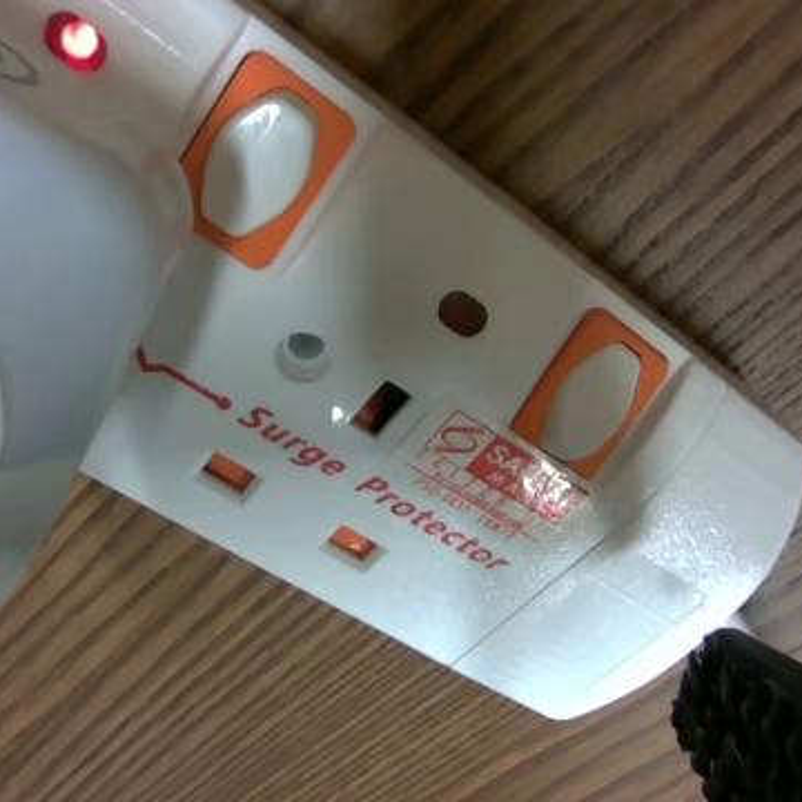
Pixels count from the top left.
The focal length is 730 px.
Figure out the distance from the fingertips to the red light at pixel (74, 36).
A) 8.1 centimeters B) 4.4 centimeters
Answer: A
